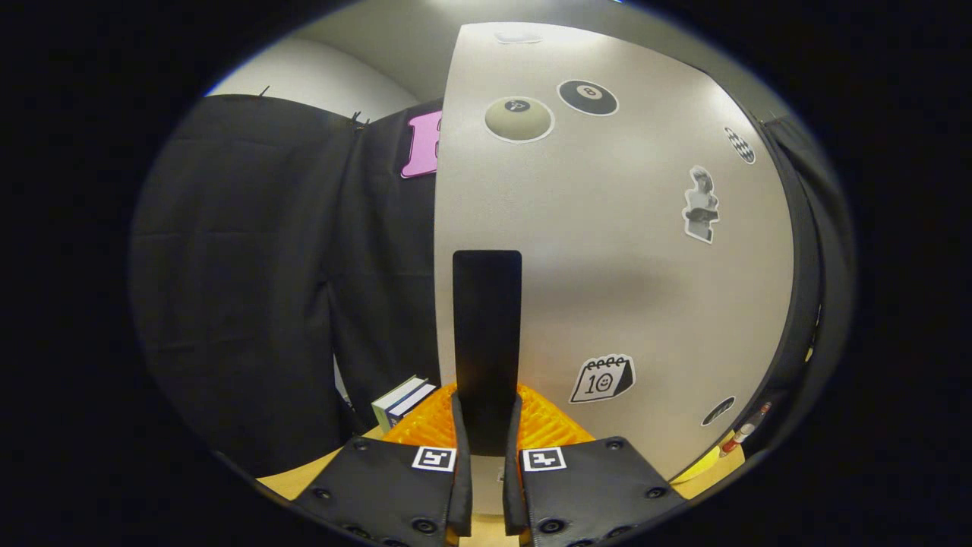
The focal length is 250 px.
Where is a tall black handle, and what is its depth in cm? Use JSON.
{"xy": [487, 319], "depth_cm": 11.2}
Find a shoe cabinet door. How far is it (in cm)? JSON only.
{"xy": [607, 251], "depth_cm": 13.2}
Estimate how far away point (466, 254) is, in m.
0.11
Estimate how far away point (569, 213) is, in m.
0.13
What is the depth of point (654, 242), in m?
0.13
